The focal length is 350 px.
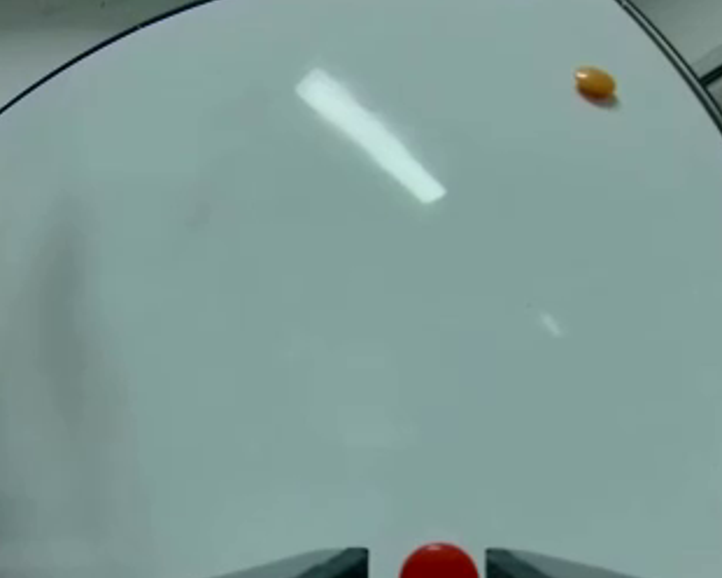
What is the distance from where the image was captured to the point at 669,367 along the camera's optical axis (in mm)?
116

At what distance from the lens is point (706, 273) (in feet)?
0.430

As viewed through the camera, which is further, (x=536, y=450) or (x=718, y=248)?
(x=718, y=248)

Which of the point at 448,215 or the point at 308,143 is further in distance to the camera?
the point at 308,143

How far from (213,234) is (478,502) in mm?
182

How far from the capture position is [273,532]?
11.8 centimetres

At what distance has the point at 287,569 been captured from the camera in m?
0.110

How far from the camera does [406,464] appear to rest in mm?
121

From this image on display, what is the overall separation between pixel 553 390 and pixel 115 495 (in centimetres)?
20.6

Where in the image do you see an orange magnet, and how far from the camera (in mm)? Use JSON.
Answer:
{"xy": [592, 82], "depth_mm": 198}

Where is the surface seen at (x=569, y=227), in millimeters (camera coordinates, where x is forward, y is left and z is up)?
(155, -99, 34)

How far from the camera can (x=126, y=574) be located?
0.388 ft

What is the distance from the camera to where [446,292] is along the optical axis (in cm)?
15.0

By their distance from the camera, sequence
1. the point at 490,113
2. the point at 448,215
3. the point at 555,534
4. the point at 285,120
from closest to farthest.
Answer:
the point at 555,534, the point at 448,215, the point at 490,113, the point at 285,120

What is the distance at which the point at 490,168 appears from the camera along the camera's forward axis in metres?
0.178

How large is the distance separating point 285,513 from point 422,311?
10.1 centimetres

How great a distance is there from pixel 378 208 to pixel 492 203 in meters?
0.056

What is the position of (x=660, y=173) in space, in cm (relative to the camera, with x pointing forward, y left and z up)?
(16.3, -16.8, 7.8)
